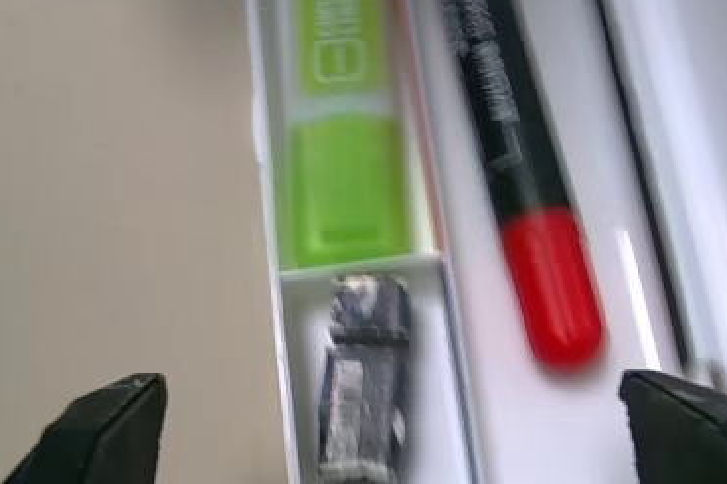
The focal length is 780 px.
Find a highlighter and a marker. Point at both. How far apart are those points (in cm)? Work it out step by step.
Highlighter: at (348, 170), depth ≈ 17.2 cm
Marker: at (540, 234), depth ≈ 16.4 cm
Gap across the image ≈ 4.3 cm
Depth gap = 17.2 − 16.4 = 0.8 cm
Distance = √(gap across the image² + depth gap²) = √(4.3² + 0.8²) = 4.4 cm
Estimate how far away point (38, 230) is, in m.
0.19
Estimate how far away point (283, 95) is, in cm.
19.1
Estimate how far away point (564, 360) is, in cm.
16.0
